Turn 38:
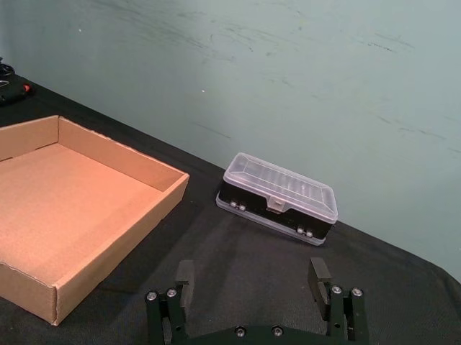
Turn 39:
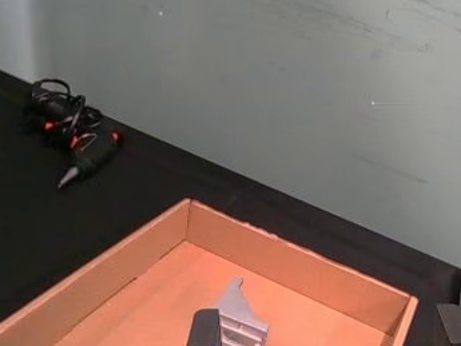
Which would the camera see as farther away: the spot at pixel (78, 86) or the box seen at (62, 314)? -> As for the spot at pixel (78, 86) and the box seen at (62, 314), the farther away is the spot at pixel (78, 86).
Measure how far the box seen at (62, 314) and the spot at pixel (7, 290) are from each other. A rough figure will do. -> From the box seen at (62, 314) to the spot at pixel (7, 290) it is 7 cm.
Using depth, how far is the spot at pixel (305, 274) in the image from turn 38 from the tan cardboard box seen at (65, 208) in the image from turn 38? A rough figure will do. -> The spot at pixel (305, 274) in the image from turn 38 and the tan cardboard box seen at (65, 208) in the image from turn 38 sit about 27 cm from each other.
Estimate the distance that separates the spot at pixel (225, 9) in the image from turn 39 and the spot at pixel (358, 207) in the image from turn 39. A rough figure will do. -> A straight line from the spot at pixel (225, 9) in the image from turn 39 to the spot at pixel (358, 207) in the image from turn 39 would be 38 cm long.
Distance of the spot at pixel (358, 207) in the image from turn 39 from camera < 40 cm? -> no
